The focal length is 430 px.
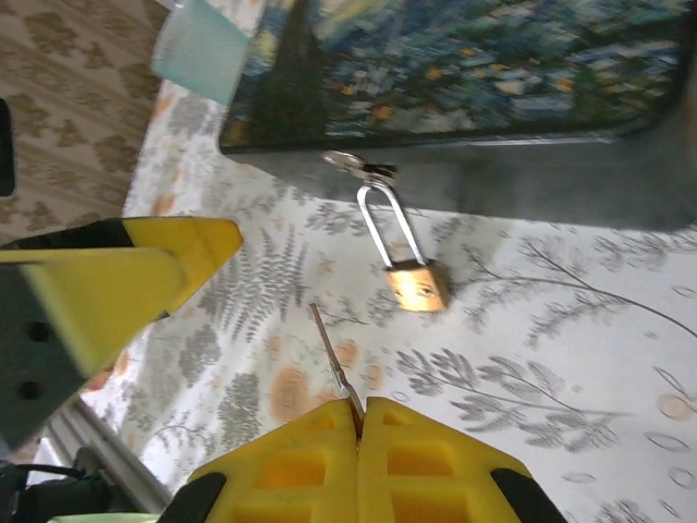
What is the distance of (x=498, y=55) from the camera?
134 mm

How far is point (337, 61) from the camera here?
19.9 cm

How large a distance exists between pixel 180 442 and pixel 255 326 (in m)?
0.136

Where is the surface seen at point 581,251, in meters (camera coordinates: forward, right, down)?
(0.184, 0.100, -0.004)

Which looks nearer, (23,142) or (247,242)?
(247,242)

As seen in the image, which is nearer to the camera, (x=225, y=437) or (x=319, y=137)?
(x=319, y=137)

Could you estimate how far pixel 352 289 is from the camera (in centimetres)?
27.4

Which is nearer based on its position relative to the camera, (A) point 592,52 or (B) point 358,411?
(B) point 358,411

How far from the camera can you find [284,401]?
0.291m

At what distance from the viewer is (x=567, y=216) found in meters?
0.180

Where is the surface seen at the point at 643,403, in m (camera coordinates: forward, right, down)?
(0.155, 0.107, 0.052)

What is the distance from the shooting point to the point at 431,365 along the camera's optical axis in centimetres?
22.0

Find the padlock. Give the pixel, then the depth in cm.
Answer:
[419,286], 21.4 cm

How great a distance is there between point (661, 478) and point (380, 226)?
182mm

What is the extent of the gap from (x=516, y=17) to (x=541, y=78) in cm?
2.7

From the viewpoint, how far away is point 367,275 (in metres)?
0.268

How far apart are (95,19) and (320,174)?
718mm

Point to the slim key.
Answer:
(332, 354)

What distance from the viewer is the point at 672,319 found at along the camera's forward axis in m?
0.155
